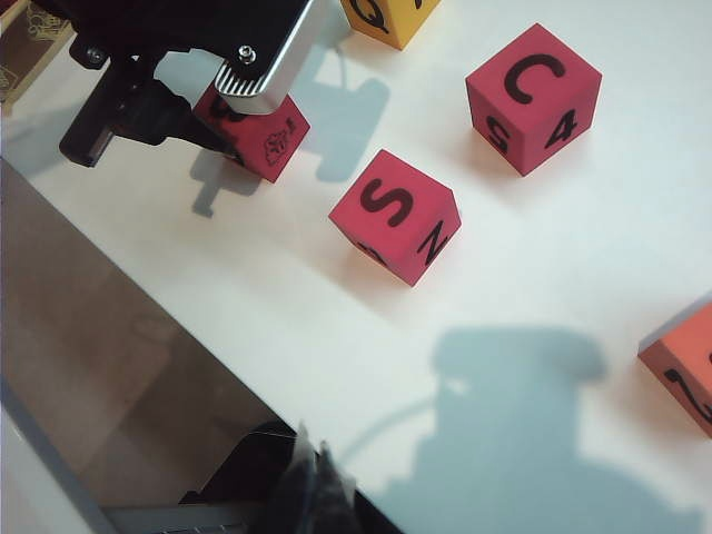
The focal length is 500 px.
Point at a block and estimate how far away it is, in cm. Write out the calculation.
Location: (532, 95)
Opposite edges: (484, 136), (582, 59)
Size in the image = √((582 - 484)² + (136 - 59)²) = 125 px
Physical size ≈ 6.8 cm
Depth = focal length · physical size / size in the image = 500 · 6.8 / 125 = 27.2 cm
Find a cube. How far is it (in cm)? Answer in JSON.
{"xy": [679, 358], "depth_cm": 21.7}
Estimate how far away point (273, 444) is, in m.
0.953
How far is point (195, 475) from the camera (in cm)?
112.4
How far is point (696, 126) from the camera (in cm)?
29.2
